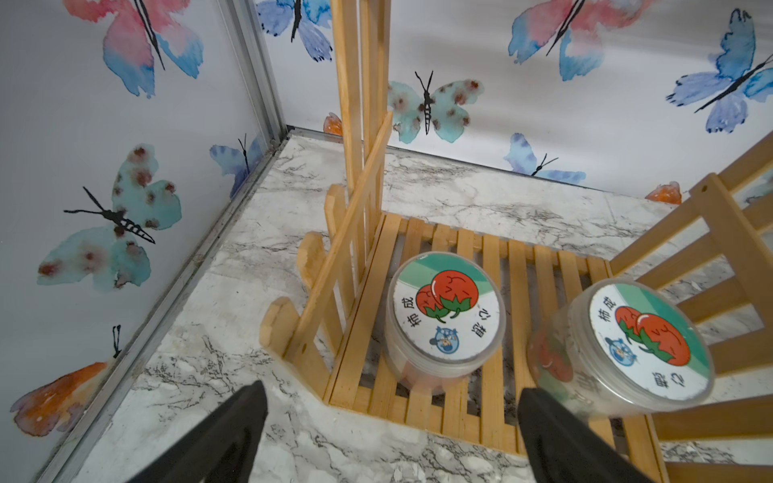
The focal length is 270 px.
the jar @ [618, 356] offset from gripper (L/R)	right: 146 mm
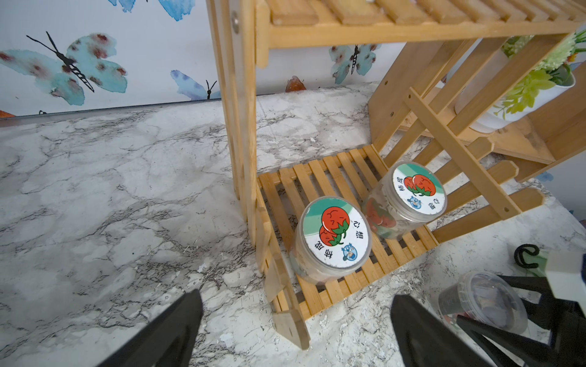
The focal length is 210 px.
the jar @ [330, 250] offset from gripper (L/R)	right: 36 mm
